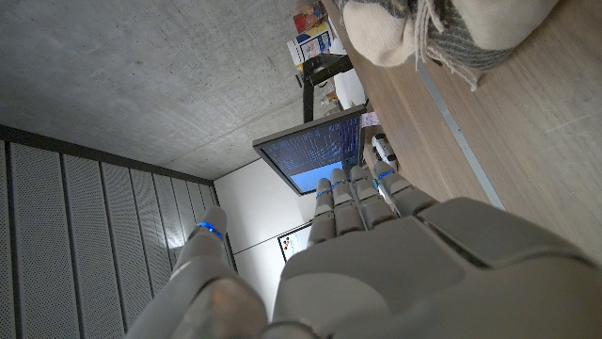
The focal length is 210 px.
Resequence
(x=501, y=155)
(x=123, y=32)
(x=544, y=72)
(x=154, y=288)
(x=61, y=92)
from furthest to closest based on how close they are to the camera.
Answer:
(x=154, y=288), (x=61, y=92), (x=123, y=32), (x=501, y=155), (x=544, y=72)

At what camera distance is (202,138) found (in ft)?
5.704

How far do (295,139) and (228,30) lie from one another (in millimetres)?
728

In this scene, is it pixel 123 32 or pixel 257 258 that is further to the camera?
pixel 257 258

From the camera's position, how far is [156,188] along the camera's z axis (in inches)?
68.60

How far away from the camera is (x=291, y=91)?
1.632m

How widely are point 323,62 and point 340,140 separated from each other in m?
0.333

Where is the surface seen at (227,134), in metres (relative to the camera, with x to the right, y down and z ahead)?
(-0.651, -0.366, 1.813)

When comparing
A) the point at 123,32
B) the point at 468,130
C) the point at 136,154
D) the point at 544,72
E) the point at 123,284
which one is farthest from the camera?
the point at 136,154

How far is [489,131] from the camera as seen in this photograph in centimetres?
24.5

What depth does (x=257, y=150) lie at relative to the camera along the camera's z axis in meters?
0.690

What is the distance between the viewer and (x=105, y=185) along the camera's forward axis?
4.455 ft

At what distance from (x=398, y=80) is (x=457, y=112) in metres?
0.156

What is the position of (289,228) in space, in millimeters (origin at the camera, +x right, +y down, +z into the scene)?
(-142, 492, 2309)

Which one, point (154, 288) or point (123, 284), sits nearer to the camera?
point (123, 284)

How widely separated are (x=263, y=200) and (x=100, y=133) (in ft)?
4.827

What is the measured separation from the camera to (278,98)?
5.407ft

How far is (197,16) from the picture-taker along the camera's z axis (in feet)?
2.990

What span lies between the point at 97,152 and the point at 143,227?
54.3cm

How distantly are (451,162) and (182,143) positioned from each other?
1.827m

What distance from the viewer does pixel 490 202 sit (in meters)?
0.288

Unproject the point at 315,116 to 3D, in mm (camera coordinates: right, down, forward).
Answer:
(130, -563, 2006)

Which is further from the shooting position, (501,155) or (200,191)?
(200,191)
